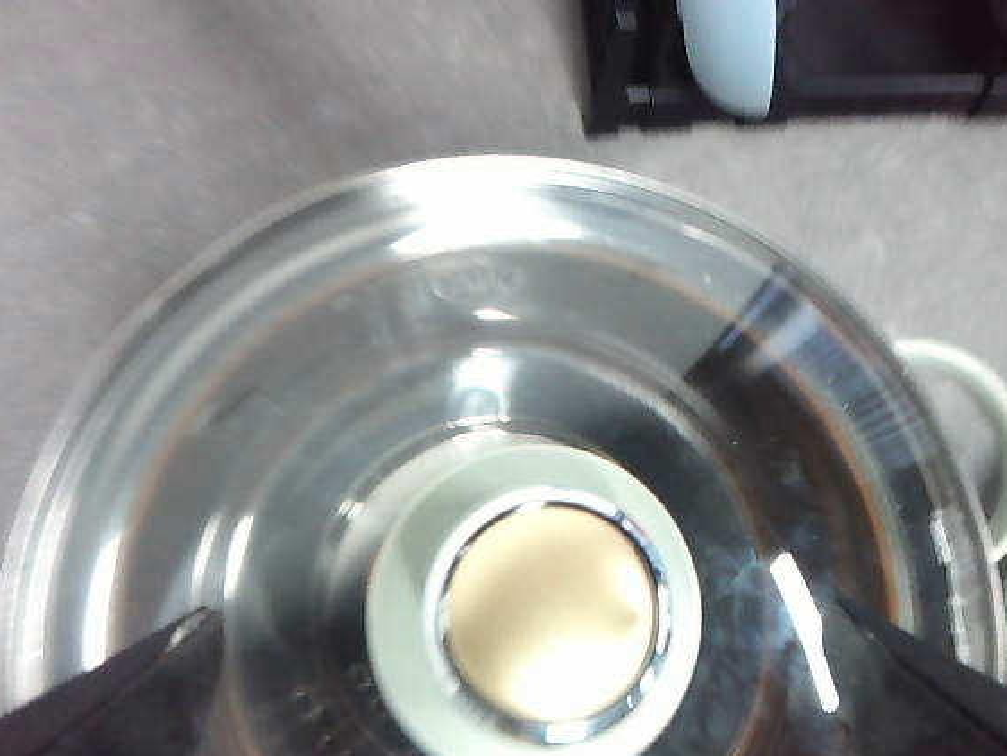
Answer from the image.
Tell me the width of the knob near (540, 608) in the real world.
3.9 cm
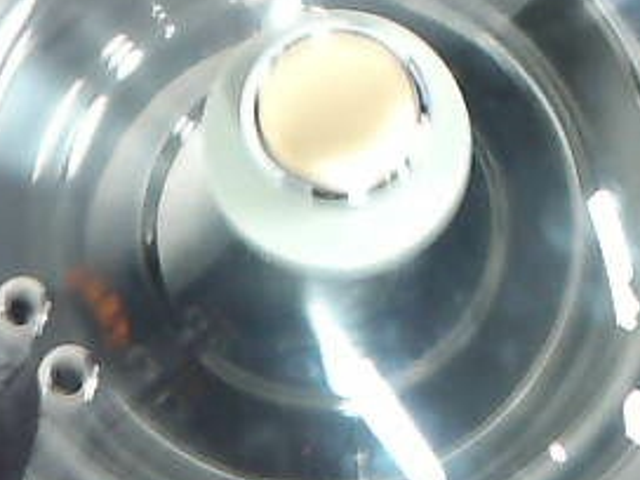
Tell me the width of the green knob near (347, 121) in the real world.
7.1 cm
